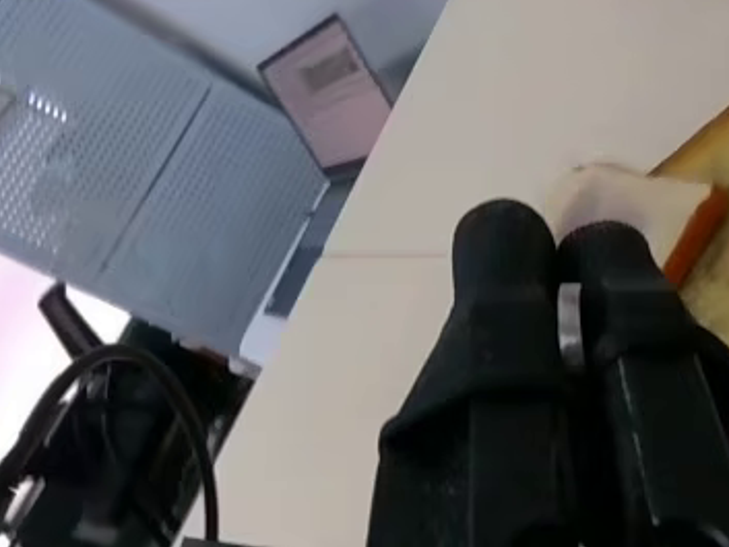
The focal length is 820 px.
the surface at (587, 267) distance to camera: 9 cm.
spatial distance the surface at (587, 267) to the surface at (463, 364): 3 cm.
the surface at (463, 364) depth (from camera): 7 cm.
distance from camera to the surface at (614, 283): 8 cm.
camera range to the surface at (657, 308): 7 cm.
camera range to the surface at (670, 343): 7 cm.
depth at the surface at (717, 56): 41 cm.
